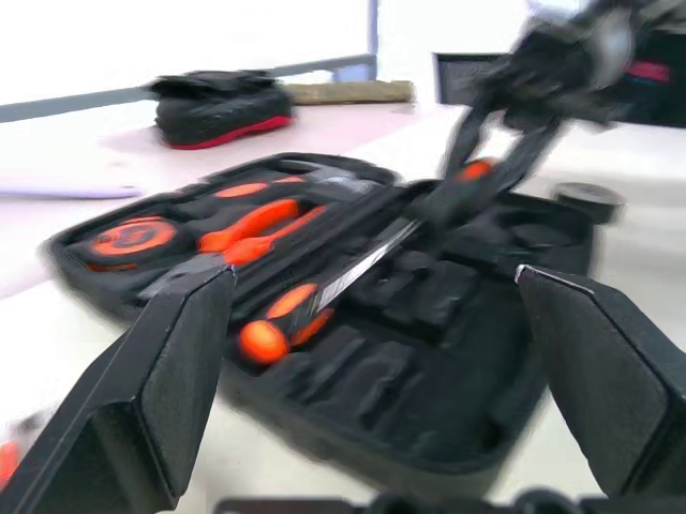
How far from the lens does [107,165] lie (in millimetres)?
479

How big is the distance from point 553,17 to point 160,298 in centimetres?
23.2

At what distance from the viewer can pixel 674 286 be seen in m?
0.259

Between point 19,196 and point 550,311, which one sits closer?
point 550,311

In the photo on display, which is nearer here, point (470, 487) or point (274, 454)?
point (470, 487)

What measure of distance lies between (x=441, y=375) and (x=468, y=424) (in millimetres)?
27

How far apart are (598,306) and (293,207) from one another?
256 millimetres

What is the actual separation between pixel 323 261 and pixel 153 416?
0.611 ft

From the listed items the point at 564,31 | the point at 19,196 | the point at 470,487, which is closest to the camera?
the point at 470,487

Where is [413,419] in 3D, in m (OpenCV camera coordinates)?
(0.027, 0.062, 0.163)

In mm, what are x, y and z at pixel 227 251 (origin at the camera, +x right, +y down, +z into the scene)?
(-68, -5, 252)

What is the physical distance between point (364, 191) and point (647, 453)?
28.0cm

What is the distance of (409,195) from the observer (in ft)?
1.079

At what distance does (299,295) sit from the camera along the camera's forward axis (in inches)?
8.44

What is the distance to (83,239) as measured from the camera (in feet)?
0.863

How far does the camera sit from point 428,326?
20.6 cm

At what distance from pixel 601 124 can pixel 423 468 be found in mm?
208

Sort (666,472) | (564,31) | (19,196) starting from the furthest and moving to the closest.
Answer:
(19,196)
(564,31)
(666,472)

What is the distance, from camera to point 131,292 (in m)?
0.221

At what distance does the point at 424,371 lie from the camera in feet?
0.617

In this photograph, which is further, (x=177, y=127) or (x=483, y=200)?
(x=177, y=127)

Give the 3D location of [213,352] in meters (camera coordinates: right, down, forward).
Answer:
(-0.027, 0.020, 0.088)

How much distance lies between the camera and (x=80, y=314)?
9.29 inches
